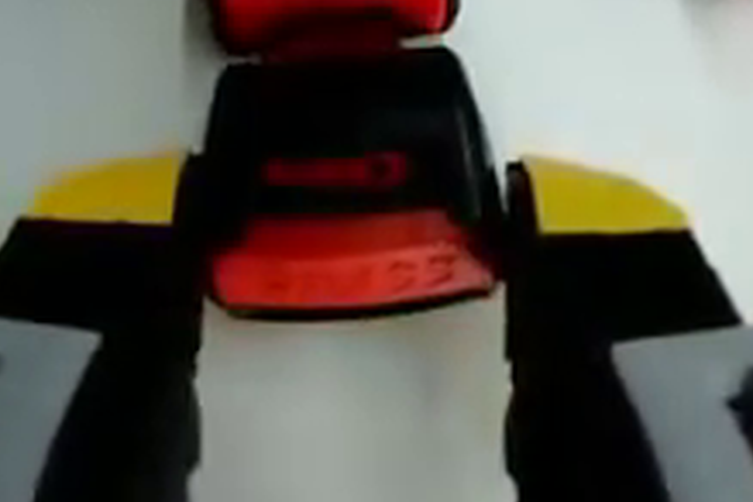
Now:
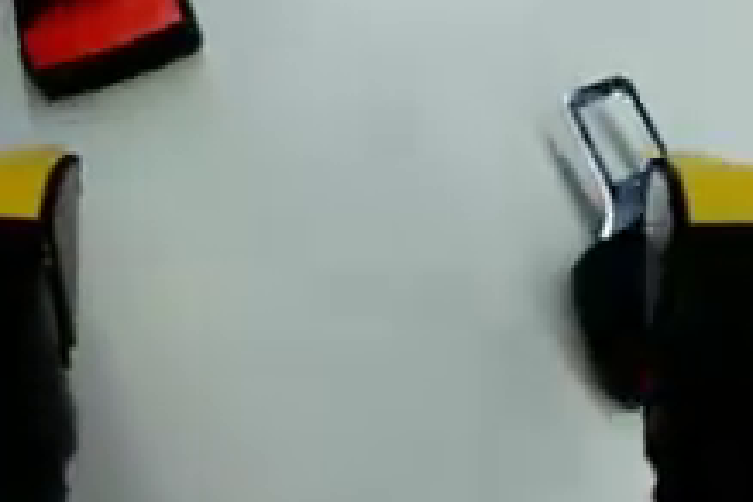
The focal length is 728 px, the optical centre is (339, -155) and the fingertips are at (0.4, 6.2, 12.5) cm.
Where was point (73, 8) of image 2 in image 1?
[327, 243]
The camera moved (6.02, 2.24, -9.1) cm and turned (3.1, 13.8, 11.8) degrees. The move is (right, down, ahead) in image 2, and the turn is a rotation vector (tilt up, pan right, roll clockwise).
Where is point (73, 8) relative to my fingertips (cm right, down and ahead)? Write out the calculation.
In image 1: (327, 243)
Lens distortion: significant, but it mostly cancels in the depth
Corrected for the turn = (327, 243) rotated by (-3.1, -13.8, -11.8) degrees = (237, 317)
Disparity in y = 317 - 8 = 309 px
Pixels from centre = 317 - (-155) = 472 px
Depth = (focal length * move down - pixels from centre * move ahead) / disparity = (728 * 2.24 - 472 * (-9.1)) / 309 = (1630.72 - (-4295.2)) / 309 = 5925.92 / 309 = 19.2 cm
Right of the camera ~ -7.5 cm
Down from the camera ~ 4.6 cm
Offset = (right, down, depth) - fingertips = (-7.5, 4.6, 19.2) - (0.4, 6.2, 12.5) = (-7.9, -1.6, 6.7) cm
If I closed now, would that point be between the fingertips? no
